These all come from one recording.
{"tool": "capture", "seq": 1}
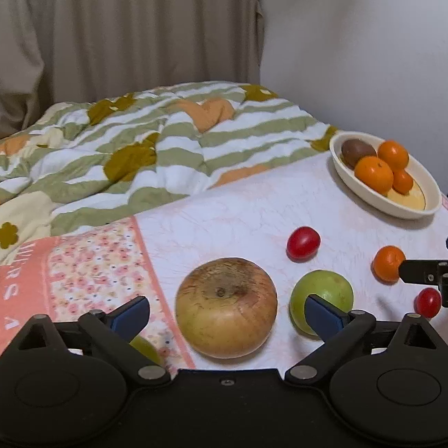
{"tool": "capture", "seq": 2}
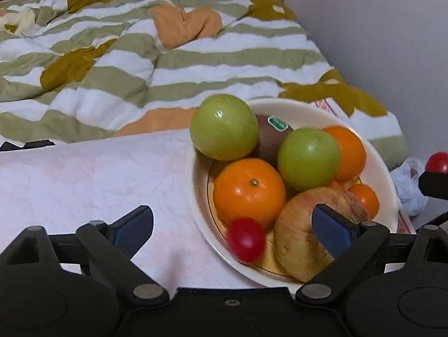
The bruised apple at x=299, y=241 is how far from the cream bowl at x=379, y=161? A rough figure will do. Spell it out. one hundred fifty-three millimetres
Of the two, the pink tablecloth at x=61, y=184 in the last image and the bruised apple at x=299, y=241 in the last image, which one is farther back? the pink tablecloth
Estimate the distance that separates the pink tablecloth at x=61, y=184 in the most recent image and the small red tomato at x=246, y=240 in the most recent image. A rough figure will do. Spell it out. one hundred seventy-seven millimetres
